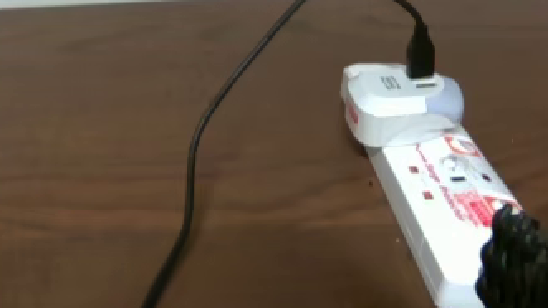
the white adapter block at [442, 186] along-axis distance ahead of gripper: 18.0 centimeters
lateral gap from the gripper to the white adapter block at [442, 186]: right by 13.1 centimeters
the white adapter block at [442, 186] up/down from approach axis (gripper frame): down by 10.8 centimeters
